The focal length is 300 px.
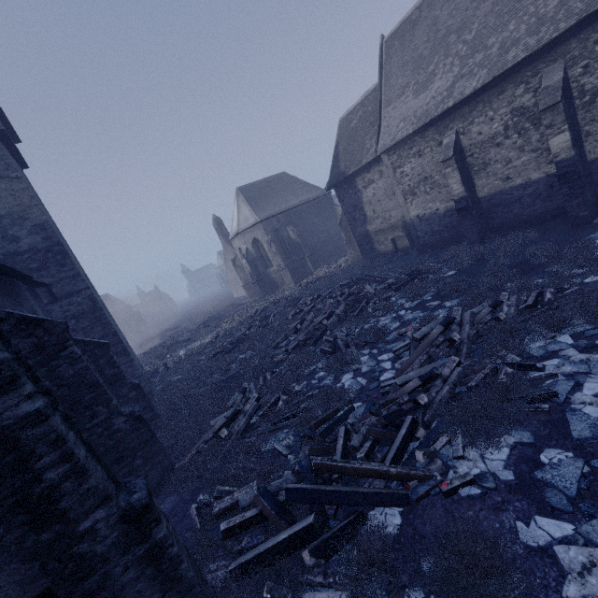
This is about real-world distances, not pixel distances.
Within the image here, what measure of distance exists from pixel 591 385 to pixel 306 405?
5849mm

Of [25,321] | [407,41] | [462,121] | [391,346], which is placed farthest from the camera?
[407,41]

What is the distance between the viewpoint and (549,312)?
7.04 meters

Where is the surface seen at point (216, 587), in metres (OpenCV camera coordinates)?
(-1.15, 3.99, 4.14)

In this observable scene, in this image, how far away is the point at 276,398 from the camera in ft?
29.0

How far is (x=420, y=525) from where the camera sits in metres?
4.23

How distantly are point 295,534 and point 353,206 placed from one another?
74.0 ft

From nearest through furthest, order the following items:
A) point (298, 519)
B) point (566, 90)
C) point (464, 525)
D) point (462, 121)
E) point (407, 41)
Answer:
1. point (464, 525)
2. point (298, 519)
3. point (566, 90)
4. point (462, 121)
5. point (407, 41)

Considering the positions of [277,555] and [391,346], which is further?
[391,346]

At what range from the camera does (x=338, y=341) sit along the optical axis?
10648 mm

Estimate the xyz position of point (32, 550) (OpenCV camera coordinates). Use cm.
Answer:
(-297, 281, 333)

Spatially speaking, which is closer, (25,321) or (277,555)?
(277,555)

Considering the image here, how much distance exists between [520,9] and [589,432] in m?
16.3

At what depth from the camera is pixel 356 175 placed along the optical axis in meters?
22.0

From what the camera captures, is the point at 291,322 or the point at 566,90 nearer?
the point at 566,90

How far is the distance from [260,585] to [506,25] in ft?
64.9

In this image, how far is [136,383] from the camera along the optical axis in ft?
37.2

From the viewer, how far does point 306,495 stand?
15.9 feet

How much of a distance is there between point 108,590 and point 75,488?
1.37 m

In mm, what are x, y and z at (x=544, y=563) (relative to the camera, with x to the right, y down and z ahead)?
(2708, 2924, 3301)

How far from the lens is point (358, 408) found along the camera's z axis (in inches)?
285

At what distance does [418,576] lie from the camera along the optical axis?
3572mm

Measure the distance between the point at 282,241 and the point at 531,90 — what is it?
22980 millimetres
